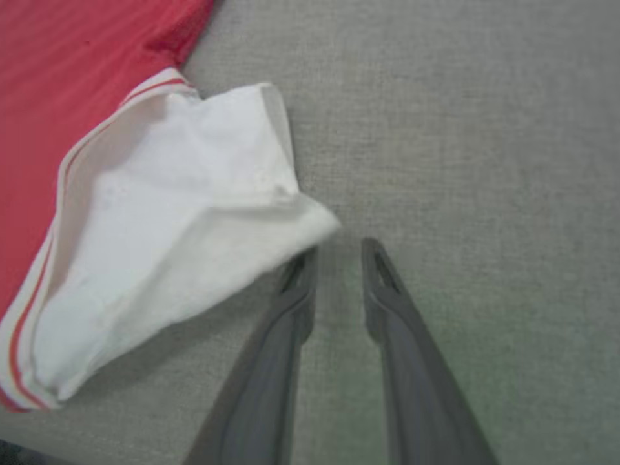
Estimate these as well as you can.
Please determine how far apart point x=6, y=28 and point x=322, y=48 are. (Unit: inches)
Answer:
7.9 in
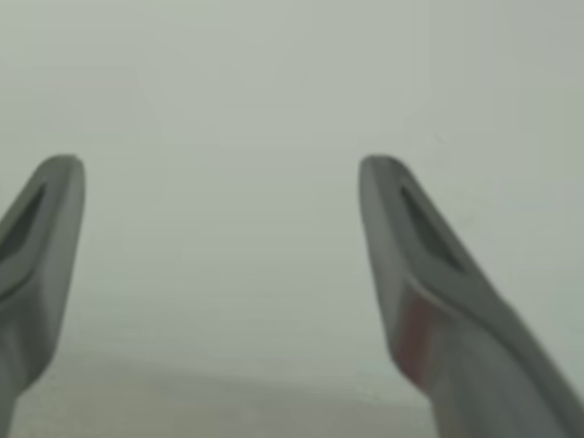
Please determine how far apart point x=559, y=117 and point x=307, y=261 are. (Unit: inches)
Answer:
9.5 in
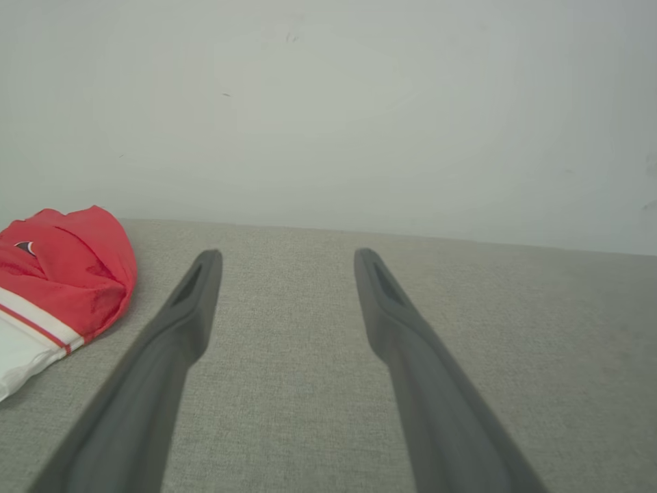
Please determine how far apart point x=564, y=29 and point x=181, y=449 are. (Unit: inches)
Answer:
29.8 in
